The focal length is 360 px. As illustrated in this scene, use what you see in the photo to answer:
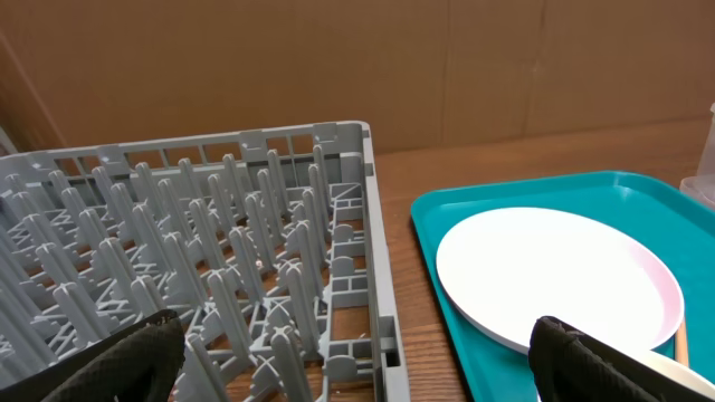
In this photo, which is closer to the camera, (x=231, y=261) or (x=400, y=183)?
(x=231, y=261)

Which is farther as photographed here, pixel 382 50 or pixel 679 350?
pixel 382 50

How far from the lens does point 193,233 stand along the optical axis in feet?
1.387

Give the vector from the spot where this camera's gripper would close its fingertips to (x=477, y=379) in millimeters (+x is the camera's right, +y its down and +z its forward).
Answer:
(84, 90, 156)

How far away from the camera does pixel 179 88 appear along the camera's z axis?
0.553 meters

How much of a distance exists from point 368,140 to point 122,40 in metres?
0.407

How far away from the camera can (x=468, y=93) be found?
57.7 cm

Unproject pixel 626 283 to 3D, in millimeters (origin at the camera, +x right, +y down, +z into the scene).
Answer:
(227, 69, 305)

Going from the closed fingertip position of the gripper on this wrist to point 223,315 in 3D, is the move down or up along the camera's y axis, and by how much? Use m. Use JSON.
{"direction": "down", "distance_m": 0.045}

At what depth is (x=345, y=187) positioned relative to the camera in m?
0.476

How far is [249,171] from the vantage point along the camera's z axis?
47.6cm

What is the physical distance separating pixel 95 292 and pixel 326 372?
25.6 centimetres

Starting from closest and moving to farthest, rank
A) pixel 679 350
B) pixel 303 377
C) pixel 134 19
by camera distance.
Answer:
pixel 303 377 → pixel 679 350 → pixel 134 19

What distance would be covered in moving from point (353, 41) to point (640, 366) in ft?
1.759

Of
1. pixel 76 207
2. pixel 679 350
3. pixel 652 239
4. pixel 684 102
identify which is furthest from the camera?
pixel 684 102

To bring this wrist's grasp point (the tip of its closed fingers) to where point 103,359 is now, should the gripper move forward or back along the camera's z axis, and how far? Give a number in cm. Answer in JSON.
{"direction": "back", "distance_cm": 2.8}

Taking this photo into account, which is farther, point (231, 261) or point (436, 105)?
point (436, 105)

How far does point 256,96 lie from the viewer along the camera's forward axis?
0.564 metres

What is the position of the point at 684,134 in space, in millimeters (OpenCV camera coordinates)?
(523, -108, 576)

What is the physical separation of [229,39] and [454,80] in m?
0.342

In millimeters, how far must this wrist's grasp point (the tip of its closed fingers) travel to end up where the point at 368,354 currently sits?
190

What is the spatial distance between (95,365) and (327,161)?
41.4 centimetres

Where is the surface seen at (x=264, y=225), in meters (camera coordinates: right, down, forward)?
(-0.093, 0.023, 0.356)

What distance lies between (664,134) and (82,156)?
87.0 centimetres

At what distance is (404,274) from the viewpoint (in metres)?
0.356

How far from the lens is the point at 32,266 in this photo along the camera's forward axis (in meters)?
0.396

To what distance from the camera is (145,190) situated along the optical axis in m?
0.439
